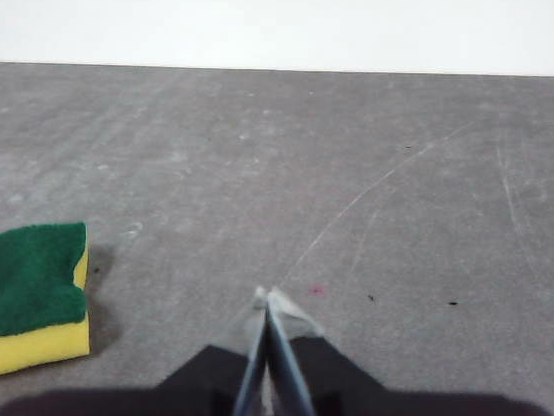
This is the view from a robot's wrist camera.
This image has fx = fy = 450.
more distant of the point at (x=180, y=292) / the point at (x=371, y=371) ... point at (x=180, y=292)
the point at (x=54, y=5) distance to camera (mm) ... 747
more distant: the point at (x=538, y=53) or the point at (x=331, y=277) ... point at (x=538, y=53)
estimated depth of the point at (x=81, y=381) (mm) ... 248
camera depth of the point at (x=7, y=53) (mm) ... 802
